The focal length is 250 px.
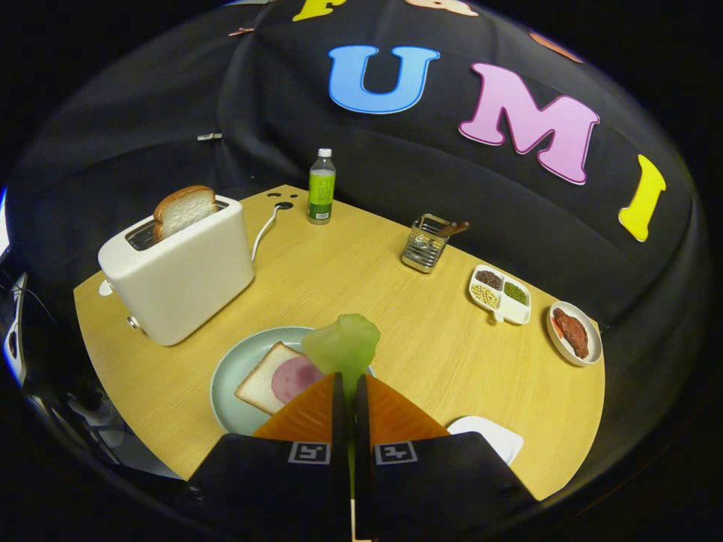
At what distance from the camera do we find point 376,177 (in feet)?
2.221

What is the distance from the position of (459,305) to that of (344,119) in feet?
2.142

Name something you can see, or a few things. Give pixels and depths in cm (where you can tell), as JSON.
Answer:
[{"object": "toaster slice", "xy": [184, 210], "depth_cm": 23.8}, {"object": "leafy greens", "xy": [342, 346]}]

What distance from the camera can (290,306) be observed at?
37.8cm

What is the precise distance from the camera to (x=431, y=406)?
0.268m

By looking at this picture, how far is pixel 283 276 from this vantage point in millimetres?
434

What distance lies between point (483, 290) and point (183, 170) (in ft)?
3.419

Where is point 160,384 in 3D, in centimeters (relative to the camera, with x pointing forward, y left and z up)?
(21.0, 26.6, -16.9)

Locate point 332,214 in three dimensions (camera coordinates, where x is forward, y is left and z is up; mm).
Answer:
(685, 82, 184)

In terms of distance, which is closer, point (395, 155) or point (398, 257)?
point (398, 257)

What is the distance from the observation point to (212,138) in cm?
68.9

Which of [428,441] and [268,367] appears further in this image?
[268,367]

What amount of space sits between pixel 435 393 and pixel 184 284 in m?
0.367

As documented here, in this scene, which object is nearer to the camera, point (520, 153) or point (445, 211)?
point (520, 153)

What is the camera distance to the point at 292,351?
0.919 feet

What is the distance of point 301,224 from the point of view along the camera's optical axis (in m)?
0.613

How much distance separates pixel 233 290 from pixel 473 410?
0.413 meters

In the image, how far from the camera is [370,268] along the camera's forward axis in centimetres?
49.6
